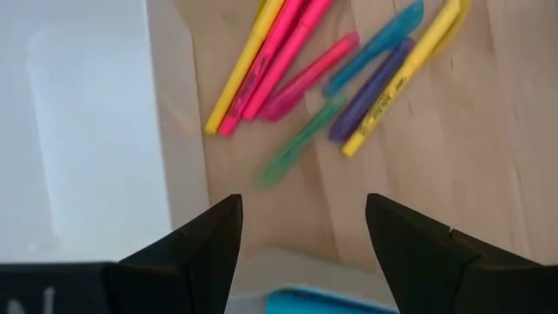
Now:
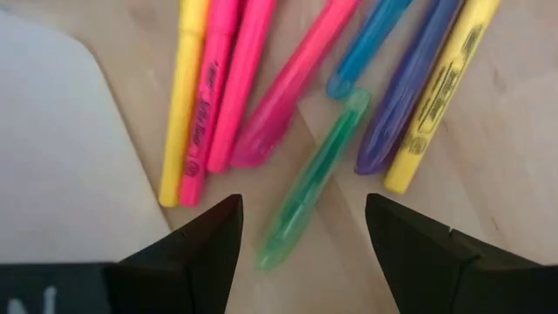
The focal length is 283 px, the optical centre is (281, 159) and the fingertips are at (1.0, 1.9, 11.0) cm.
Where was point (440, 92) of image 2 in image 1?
[381, 105]
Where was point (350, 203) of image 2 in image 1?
[319, 156]
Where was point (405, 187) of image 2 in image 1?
[353, 153]
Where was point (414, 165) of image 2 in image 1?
[360, 141]
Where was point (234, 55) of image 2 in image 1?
[278, 55]
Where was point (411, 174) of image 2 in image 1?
[357, 147]
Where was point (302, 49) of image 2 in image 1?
[315, 63]
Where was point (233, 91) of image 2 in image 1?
[272, 74]
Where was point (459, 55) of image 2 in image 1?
[393, 90]
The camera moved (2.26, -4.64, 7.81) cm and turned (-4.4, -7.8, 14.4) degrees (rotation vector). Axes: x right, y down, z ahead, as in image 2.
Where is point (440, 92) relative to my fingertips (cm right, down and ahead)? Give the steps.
In image 1: (381, 105)
Lens distortion: small
With the camera's turn undone = (381, 105) rotated by (4.4, 7.8, -14.4) degrees = (408, 48)
Parallax in y = 48 - 92 = -44 px
Pixels from centre = 48 - 159 = -111 px
Depth = (focal length * move down - pixels from centre * move ahead) / parallax = (283 * (-4.64) - (-111) * 7.81) / (-44) = (-1313.12 - (-866.91)) / (-44) = -446.21 / (-44) = 10.1 cm
Right of the camera = (x - centre x) * depth / focal length = (440 - 281) * 10.1 / 283 = 5.7 cm
Down from the camera = (y - centre y) * depth / focal length = (92 - 159) * 10.1 / 283 = -2.4 cm
Offset = (right, down, depth) - fingertips = (5.7, -2.4, 10.1) - (1.0, 1.9, 11.0) = (4.7, -4.3, -0.9) cm
Between the fingers? no
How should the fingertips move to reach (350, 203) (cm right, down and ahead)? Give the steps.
In image 1: (319, 156)
Lens distortion: small
With the camera's turn undone = (319, 156) rotated by (4.4, 7.8, -14.4) degrees = (354, 119)
Parallax in y = 119 - 203 = -84 px
Pixels from centre = 119 - 159 = -40 px
Depth = (focal length * move down - pixels from centre * move ahead) / parallax = (283 * (-4.64) - (-40) * 7.81) / (-84) = (-1313.12 - (-312.4)) / (-84) = -1000.72 / (-84) = 11.9 cm
Right of the camera = (x - centre x) * depth / focal length = (350 - 281) * 11.9 / 283 = 2.9 cm
Down from the camera = (y - centre y) * depth / focal length = (203 - 159) * 11.9 / 283 = 1.9 cm
Offset = (right, down, depth) - fingertips = (2.9, 1.9, 11.9) - (1.0, 1.9, 11.0) = (1.9, 0.0, 0.9) cm
Between the fingers? maybe
